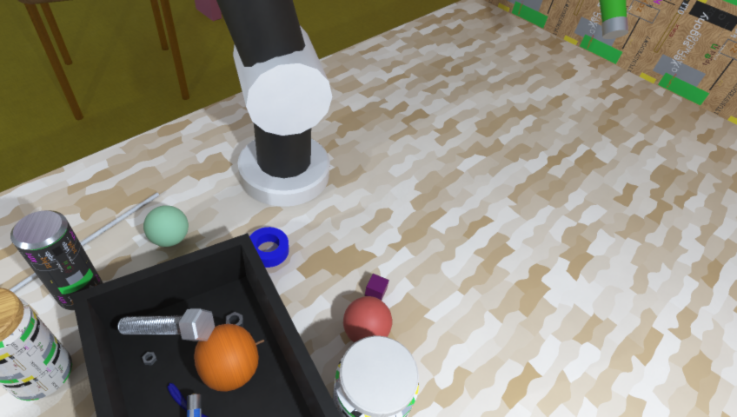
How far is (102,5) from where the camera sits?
2279mm

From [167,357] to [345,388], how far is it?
0.24 metres

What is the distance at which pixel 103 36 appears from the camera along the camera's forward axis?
210.4 centimetres

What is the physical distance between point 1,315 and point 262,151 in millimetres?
367

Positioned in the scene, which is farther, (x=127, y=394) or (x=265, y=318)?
(x=265, y=318)

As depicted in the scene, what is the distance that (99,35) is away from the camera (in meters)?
2.11

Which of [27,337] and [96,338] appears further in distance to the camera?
[96,338]

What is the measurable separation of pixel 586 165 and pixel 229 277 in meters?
0.66

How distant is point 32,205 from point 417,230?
562 millimetres

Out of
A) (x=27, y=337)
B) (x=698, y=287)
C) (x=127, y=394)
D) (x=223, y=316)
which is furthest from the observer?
(x=698, y=287)

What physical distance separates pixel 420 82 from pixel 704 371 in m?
0.69

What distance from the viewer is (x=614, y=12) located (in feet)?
1.97

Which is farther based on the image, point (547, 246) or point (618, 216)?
point (618, 216)

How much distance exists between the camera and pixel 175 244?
646mm

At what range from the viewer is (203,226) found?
690 mm

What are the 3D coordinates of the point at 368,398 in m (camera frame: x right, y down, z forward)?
(0.000, 0.177, 0.443)

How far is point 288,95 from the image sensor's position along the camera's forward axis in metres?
0.59

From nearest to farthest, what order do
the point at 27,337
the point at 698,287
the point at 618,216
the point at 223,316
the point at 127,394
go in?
1. the point at 27,337
2. the point at 127,394
3. the point at 223,316
4. the point at 698,287
5. the point at 618,216

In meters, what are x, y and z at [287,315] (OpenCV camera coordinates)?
(-0.090, 0.119, 0.527)

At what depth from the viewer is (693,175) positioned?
2.903 feet

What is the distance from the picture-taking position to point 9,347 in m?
0.43

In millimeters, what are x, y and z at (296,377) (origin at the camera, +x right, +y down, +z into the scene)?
(-81, 192, 538)

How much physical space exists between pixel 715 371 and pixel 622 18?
473 mm
